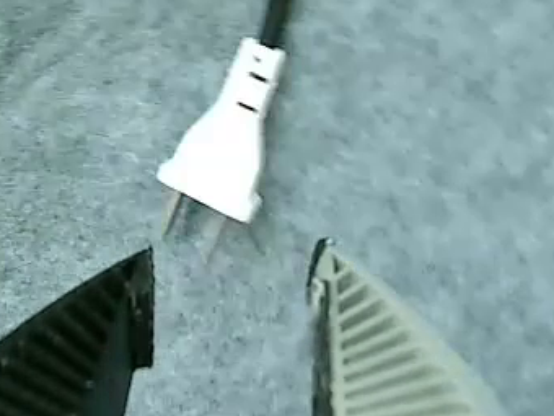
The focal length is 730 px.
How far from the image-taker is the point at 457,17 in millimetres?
167

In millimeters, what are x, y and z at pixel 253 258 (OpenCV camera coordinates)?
(-6, 13, 192)

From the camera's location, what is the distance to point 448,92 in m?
0.175

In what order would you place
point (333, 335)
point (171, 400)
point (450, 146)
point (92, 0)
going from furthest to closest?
point (171, 400) → point (450, 146) → point (92, 0) → point (333, 335)

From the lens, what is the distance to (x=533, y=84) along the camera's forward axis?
175 mm

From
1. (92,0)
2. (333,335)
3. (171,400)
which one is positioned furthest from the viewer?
(171,400)

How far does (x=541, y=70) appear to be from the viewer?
0.571ft

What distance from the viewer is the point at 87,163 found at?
0.583 feet

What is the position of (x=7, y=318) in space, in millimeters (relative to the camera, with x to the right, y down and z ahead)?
(-73, 30, 195)

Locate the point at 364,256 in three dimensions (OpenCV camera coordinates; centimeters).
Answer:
(2.2, 1.2, 19.3)

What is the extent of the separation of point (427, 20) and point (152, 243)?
8.6 cm

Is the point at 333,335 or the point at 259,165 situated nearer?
the point at 333,335

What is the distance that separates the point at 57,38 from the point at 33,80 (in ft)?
0.040

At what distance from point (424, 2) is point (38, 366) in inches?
4.52

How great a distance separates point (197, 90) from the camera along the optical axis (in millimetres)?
171

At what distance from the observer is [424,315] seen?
201mm

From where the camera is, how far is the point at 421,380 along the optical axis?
97 mm

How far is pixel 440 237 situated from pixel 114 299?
0.101 meters

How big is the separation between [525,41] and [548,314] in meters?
0.073

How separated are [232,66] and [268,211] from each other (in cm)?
3.9

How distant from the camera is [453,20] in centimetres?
16.8

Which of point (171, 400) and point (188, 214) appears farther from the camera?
point (171, 400)

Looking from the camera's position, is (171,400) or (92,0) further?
(171,400)
